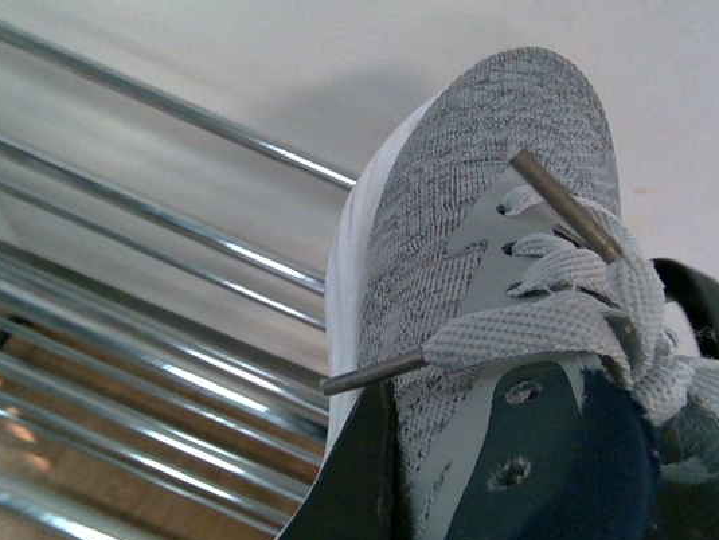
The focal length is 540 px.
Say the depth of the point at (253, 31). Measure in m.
0.25 meters

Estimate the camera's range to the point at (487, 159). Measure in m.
0.12 meters

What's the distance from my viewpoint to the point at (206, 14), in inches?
10 inches

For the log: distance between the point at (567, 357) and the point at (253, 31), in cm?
23 centimeters

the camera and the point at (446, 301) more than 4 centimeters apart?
Yes

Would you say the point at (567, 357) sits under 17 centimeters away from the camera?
Yes

